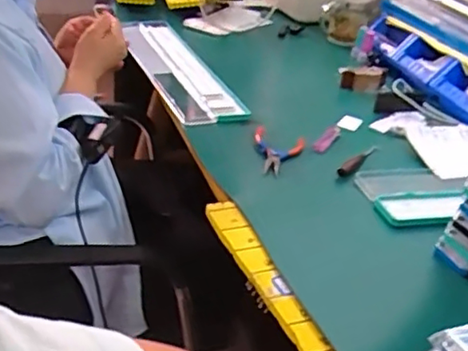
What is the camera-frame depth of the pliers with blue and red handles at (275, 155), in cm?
86.6
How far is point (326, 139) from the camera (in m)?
0.904
